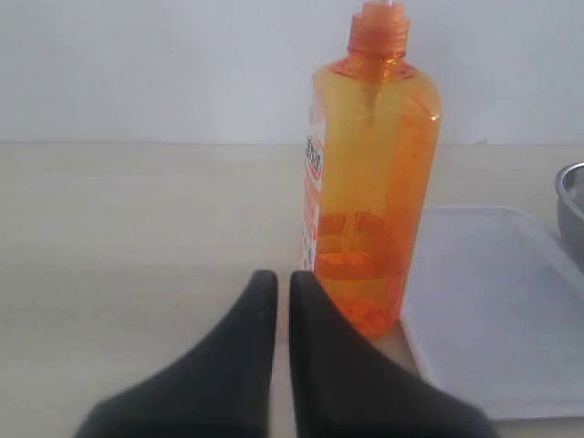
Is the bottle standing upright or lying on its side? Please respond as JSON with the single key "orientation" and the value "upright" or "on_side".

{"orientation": "upright"}

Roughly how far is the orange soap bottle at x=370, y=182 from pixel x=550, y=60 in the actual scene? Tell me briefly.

My estimate is 528 millimetres.

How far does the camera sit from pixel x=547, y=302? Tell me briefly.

Somewhere near 391 millimetres.

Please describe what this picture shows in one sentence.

Dark, blurred gripper fingers extend towards a translucent orange bottle standing on a light wood-toned surface, with a pale grey tray and part of a metallic bowl-like object to the right and a pale wall behind.

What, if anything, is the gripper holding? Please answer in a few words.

Nothing appears to be held.

